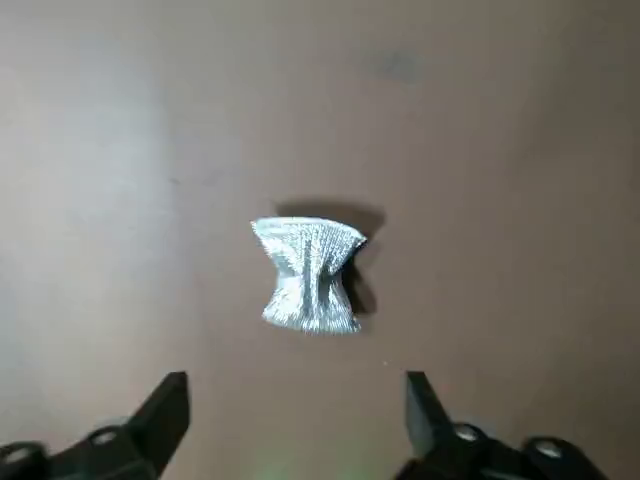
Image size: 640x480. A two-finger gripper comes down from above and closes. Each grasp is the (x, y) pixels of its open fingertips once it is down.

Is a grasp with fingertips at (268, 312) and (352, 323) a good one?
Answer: No

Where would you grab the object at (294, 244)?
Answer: [[266, 270], [357, 277]]

